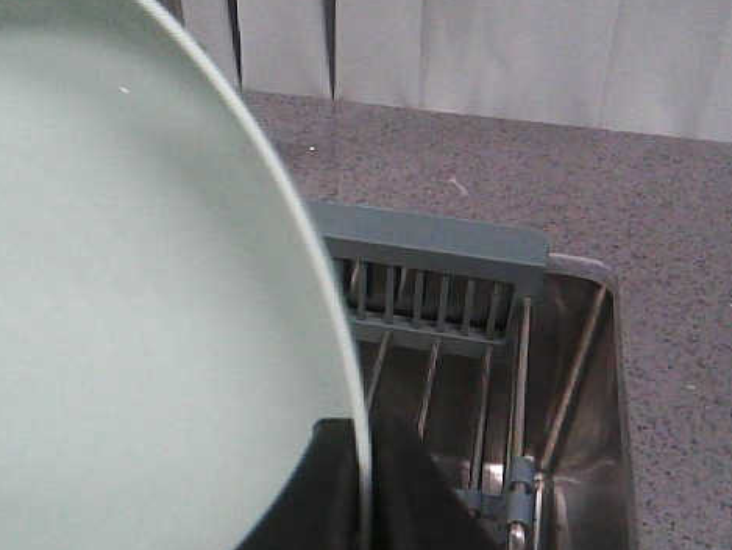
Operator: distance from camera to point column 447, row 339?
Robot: It's about 52.4cm away.
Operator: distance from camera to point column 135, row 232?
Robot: It's about 14.0cm away.
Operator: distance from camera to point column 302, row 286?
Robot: It's about 12.6cm away.
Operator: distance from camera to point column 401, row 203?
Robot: It's about 52.5cm away.
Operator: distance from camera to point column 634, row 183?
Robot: It's about 54.8cm away.
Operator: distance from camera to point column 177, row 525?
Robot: It's about 14.4cm away.
